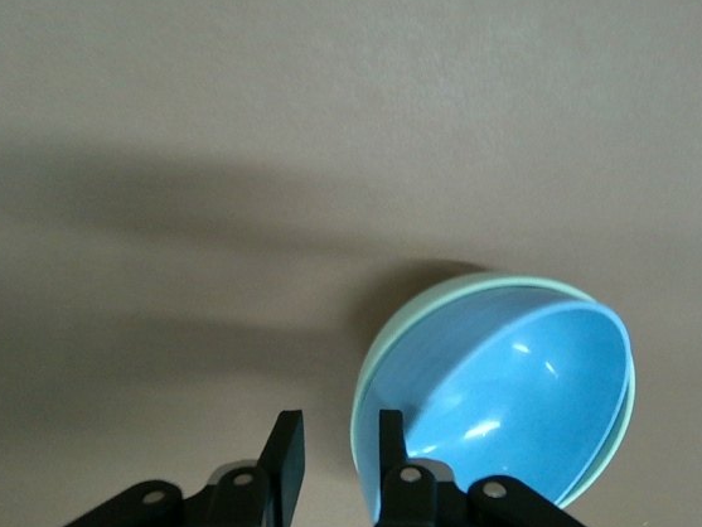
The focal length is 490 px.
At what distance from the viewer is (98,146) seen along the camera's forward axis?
21.8 centimetres

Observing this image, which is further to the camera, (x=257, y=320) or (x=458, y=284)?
(x=257, y=320)

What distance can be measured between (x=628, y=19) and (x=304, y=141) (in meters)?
0.165

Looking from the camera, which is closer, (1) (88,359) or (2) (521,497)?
(2) (521,497)

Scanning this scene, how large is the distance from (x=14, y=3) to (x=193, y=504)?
0.207m

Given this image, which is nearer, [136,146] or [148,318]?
[136,146]

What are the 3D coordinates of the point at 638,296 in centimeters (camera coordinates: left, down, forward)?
(-16.1, 1.9, 26.6)

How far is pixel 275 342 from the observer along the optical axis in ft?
0.831

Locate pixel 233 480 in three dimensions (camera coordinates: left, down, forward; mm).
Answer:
(28, 52, 119)

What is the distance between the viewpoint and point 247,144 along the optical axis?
22.4 centimetres

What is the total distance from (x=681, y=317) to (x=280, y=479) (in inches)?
10.06

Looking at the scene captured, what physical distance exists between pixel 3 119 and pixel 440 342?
20.5 centimetres

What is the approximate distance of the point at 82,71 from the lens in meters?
0.209

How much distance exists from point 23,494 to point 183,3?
0.259 meters

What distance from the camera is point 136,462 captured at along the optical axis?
0.266 meters

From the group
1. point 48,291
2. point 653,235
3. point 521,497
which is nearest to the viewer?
point 521,497

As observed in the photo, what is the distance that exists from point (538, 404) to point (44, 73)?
0.269 meters

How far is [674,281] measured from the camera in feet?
0.873

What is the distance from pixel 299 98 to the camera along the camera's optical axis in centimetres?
22.0

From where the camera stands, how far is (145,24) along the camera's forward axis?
8.12 inches

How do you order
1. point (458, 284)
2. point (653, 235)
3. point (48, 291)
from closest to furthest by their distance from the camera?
point (458, 284) < point (48, 291) < point (653, 235)

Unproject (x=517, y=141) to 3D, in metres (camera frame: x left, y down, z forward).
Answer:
(-0.082, -0.060, 0.235)

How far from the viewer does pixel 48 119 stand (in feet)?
0.699
